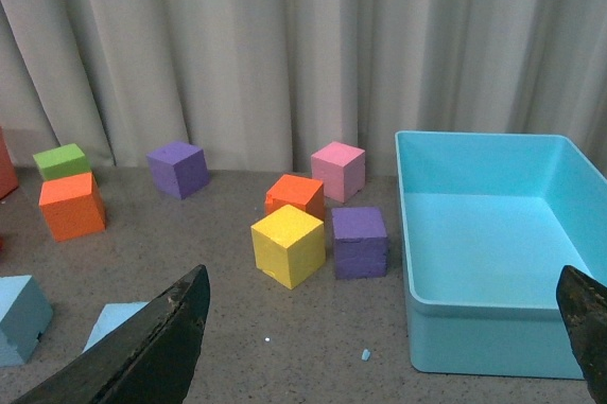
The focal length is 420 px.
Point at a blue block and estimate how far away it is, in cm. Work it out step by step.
Location: (24, 306)
Endpoints: (26, 276), (26, 362)
Size in the image = 362 - 276 = 86 px
True size ≈ 8.1 cm
Distance from the camera = focal length × true size / size in the image = 420 × 8.1 / 86 = 39.6 cm
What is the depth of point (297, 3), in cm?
60.7
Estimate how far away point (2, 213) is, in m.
0.608
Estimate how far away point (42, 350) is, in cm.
41.0
